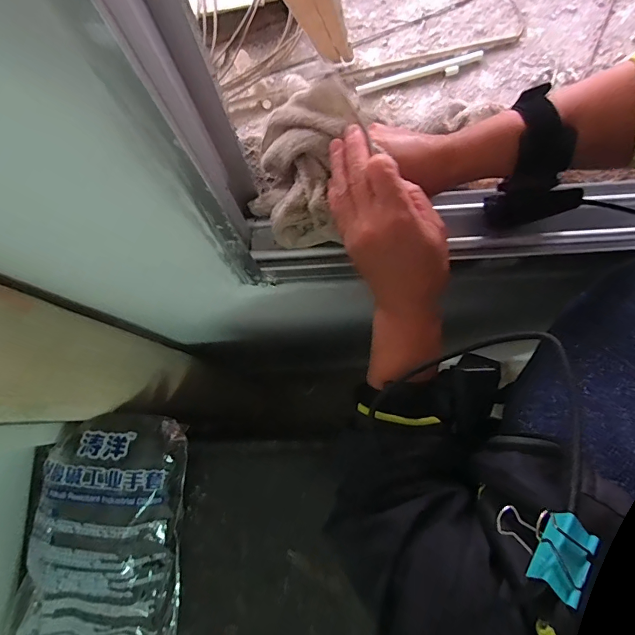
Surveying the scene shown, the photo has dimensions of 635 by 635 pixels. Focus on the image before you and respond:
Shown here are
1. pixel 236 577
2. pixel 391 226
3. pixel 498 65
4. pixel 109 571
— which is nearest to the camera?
pixel 391 226

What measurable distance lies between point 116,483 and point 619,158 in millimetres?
523

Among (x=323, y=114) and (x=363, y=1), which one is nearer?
(x=323, y=114)

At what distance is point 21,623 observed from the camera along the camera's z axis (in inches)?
16.51

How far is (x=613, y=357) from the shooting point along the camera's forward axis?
254 millimetres

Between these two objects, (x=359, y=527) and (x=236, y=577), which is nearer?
(x=359, y=527)

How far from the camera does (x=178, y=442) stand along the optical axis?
17.46 inches

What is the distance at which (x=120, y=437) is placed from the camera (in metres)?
0.425

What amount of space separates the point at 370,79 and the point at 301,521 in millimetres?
1582

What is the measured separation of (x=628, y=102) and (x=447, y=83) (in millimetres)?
1462

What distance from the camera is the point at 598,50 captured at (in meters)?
1.500

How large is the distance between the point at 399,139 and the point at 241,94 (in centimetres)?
142.4

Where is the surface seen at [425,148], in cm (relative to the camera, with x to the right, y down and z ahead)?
(8.4, -13.1, 31.4)

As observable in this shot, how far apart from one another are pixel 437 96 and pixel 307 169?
1.431 m

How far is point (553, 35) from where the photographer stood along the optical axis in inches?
60.02

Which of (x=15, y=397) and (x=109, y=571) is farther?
(x=109, y=571)

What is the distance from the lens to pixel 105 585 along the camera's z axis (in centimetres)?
40.4

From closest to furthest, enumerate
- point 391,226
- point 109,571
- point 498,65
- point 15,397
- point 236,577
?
1. point 391,226
2. point 15,397
3. point 109,571
4. point 236,577
5. point 498,65

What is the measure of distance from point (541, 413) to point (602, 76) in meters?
0.233

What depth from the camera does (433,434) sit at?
309mm

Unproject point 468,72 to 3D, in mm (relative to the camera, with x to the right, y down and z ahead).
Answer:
(565, -916, 1512)

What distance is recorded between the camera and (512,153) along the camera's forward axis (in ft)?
0.988

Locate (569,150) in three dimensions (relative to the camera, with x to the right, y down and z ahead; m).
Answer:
(0.185, -0.123, 0.300)
